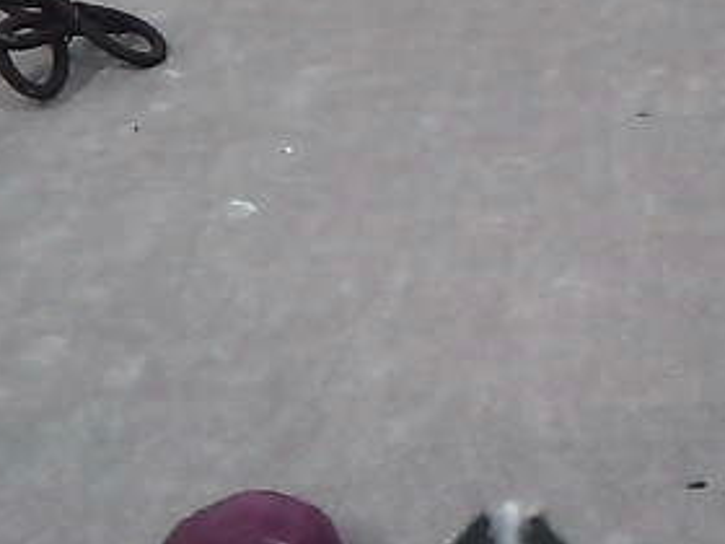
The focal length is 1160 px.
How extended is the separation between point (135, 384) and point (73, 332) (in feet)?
0.13

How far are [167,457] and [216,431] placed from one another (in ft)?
0.05

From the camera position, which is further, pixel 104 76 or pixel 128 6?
pixel 128 6

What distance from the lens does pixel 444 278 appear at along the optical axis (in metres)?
0.41

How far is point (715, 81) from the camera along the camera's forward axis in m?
0.53

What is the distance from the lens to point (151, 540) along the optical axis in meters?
0.31

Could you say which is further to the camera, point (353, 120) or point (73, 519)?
point (353, 120)

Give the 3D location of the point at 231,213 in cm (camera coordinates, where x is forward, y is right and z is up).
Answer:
(46.2, -5.0, 2.2)

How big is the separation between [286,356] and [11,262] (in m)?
0.13

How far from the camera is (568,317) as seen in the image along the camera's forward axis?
37.7 cm

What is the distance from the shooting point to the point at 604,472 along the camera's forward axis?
31.1 cm

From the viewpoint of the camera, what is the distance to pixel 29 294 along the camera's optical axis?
0.42 meters

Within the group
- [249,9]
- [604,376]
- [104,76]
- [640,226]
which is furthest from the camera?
[249,9]

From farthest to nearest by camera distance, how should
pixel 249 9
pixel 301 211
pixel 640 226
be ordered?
pixel 249 9 → pixel 301 211 → pixel 640 226

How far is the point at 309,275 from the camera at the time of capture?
0.41m

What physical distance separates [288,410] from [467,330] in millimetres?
65

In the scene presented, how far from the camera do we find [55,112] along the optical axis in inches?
22.14

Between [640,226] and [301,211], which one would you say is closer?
[640,226]

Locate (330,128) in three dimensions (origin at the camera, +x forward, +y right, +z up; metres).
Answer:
(0.522, -0.014, 0.063)

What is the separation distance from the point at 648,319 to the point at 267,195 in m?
0.17

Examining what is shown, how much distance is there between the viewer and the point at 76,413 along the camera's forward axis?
361 millimetres

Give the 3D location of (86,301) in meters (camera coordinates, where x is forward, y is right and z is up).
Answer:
(0.416, -0.093, -0.011)

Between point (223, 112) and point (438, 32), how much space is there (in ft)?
0.44
